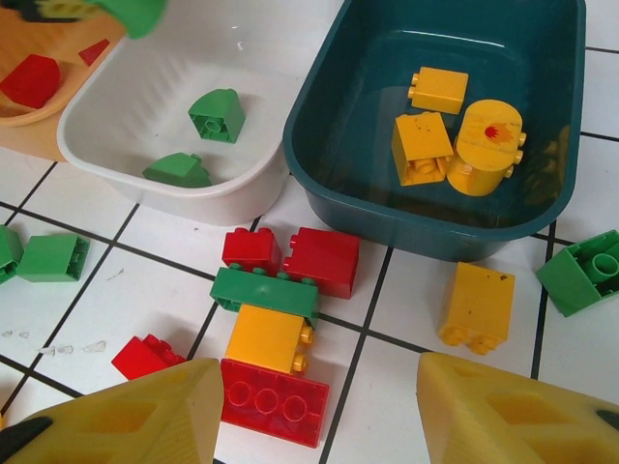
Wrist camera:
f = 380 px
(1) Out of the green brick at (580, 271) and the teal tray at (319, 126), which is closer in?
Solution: The green brick.
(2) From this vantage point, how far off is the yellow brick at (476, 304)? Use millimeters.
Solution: Around 210 mm.
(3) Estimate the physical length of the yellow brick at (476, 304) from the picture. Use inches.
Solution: Around 1.9 in.
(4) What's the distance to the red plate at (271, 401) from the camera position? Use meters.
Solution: Around 0.207 m.
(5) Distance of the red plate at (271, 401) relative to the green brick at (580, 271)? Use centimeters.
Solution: Around 18.0 cm.
